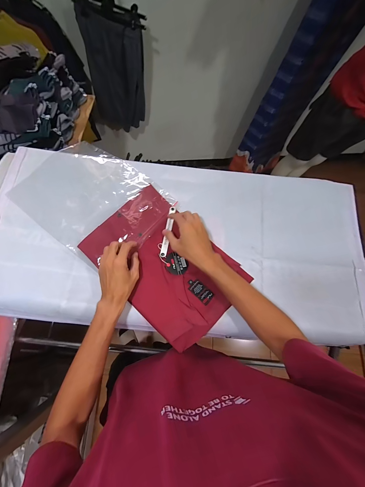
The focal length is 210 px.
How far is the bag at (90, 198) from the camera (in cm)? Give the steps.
Opposite edges: (8, 197), (153, 185)
Actual size ~ 40.4 cm
Size in the image = sqrt((153 - 8)**2 + (197 - 185)**2) = 145 px
Depth = focal length * actual size / size in the image = 210 * 40.4 / 145 = 58.5 cm
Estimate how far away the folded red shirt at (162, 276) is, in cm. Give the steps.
Opposite edges: (112, 214), (213, 325)
Actual size ~ 37.2 cm
Size in the image = sqrt((213 - 112)**2 + (325 - 214)**2) = 150 px
Depth = focal length * actual size / size in the image = 210 * 37.2 / 150 = 52.1 cm
